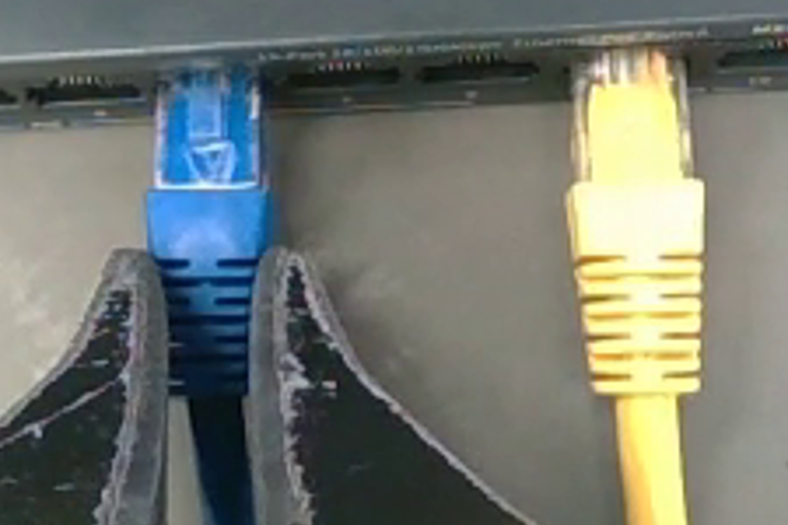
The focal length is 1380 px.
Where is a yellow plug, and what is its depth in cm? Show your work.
Pixel: (635, 201)
Opposite edges: (583, 309), (698, 309)
Apparent size = 698 - 583 = 115 px
True size ≈ 1.2 cm
Depth = focal length × true size / apparent size = 1380 × 1.2 / 115 = 14.4 cm
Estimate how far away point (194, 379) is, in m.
0.105
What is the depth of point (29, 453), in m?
0.091
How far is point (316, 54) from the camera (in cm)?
14.2
